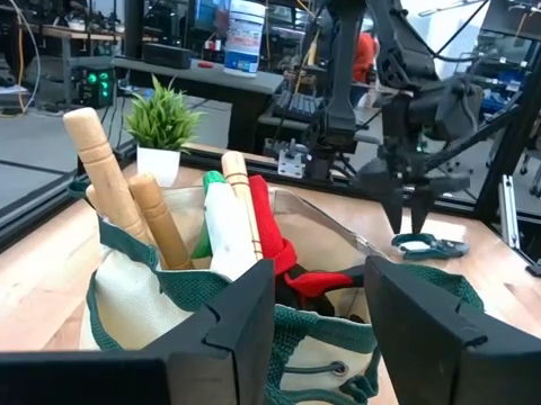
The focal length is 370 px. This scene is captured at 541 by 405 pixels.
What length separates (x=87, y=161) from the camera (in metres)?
0.201

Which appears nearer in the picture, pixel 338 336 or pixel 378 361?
pixel 338 336

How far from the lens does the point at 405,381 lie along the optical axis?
0.079 m

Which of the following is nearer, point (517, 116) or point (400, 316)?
point (400, 316)

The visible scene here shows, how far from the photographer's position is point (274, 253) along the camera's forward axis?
10.20 inches

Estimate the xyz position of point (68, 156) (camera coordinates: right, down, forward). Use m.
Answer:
(-1.635, -0.368, 3.000)

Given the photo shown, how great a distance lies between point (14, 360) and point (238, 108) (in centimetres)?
104.2

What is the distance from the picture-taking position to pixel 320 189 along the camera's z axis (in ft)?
2.410

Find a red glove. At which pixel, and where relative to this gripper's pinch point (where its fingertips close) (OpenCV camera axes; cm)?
(283, 258), offset (-0.5, 2.0, 15.1)

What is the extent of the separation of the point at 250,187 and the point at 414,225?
0.367 meters

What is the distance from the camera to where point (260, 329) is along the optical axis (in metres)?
0.078

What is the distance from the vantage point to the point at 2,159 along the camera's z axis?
2737 millimetres

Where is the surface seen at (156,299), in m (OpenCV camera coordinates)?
(-0.061, 0.052, 0.196)

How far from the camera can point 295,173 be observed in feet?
2.461

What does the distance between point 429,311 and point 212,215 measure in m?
0.174

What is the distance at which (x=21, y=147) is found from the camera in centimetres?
299.1

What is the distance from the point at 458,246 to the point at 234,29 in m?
0.878
